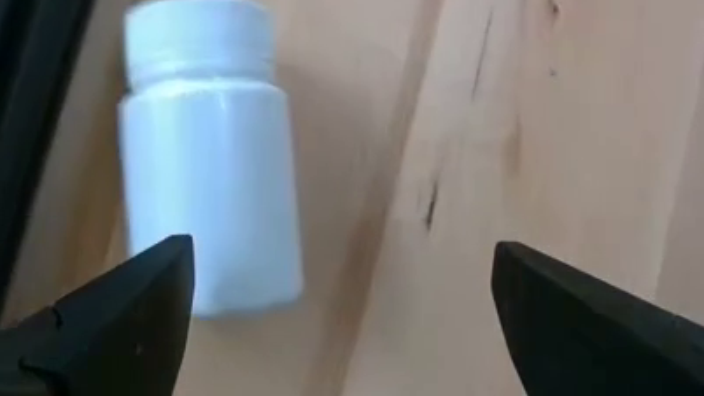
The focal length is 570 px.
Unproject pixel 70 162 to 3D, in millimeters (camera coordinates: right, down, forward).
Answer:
(-76, -10, 147)

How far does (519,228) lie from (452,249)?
22 mm

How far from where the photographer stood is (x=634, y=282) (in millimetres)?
181

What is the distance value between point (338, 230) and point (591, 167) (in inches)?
3.15

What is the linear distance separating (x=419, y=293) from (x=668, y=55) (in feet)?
0.358

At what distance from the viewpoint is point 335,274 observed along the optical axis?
162 millimetres

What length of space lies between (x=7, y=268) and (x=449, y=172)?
0.407 ft

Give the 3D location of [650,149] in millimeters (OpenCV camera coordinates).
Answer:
(92, -15, 183)

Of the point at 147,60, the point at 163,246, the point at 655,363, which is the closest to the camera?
the point at 655,363

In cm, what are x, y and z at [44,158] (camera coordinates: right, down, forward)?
(-8.3, -1.1, 14.5)

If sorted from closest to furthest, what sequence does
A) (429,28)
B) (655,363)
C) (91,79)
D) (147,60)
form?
(655,363)
(147,60)
(91,79)
(429,28)

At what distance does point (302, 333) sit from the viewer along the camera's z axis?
0.524 ft

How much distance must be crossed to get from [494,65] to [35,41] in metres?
0.127

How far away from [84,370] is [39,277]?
0.097m

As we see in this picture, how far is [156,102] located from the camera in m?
0.122

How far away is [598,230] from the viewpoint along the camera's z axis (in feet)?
0.586

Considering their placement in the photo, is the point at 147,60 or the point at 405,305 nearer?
the point at 147,60

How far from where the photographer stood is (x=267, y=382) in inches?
6.20

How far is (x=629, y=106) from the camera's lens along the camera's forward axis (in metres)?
0.181

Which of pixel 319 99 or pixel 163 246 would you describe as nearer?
pixel 163 246

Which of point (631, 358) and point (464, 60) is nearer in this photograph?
point (631, 358)

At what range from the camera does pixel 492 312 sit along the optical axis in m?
0.171

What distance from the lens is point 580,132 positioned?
178mm
